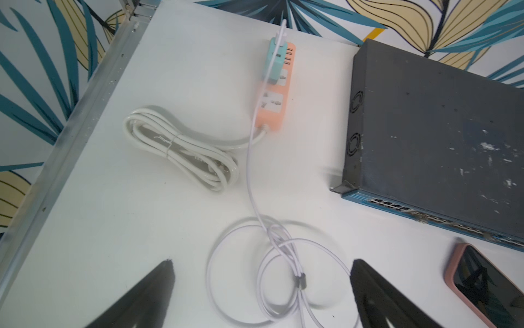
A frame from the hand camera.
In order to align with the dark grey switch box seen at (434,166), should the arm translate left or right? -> That's right.
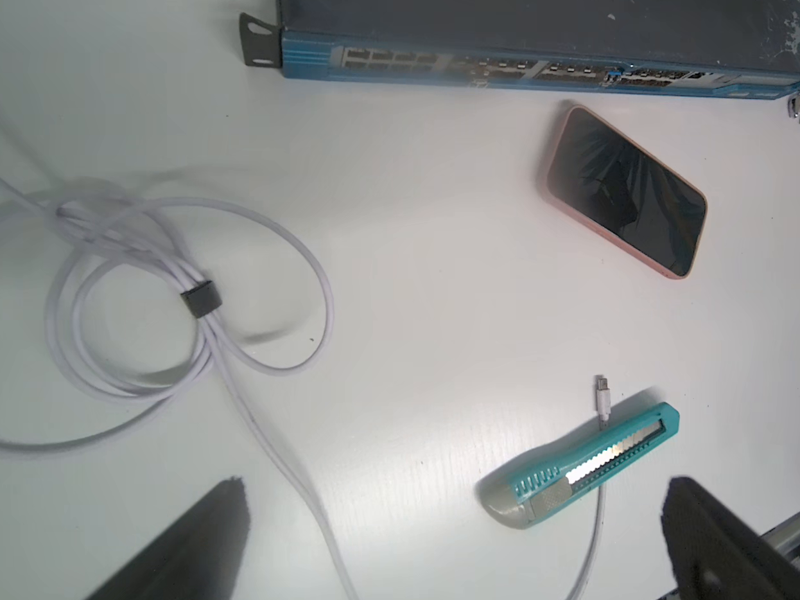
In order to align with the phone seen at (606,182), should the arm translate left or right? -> That's right.
